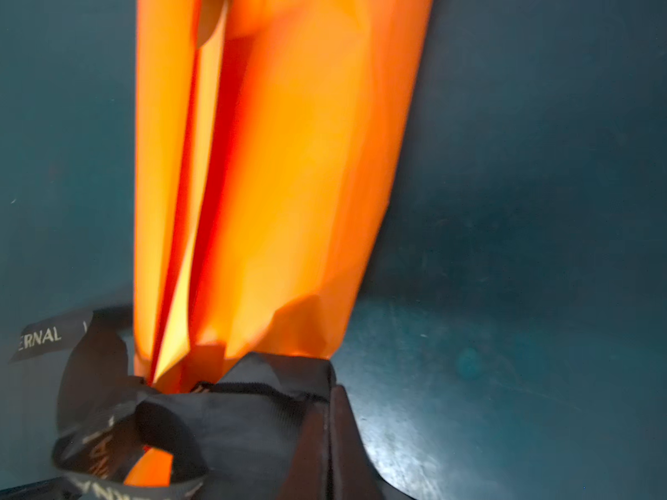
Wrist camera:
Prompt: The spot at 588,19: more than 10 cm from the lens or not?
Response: Yes

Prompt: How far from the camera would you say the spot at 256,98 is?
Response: 12.2 cm

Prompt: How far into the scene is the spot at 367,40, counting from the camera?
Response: 11.1 cm

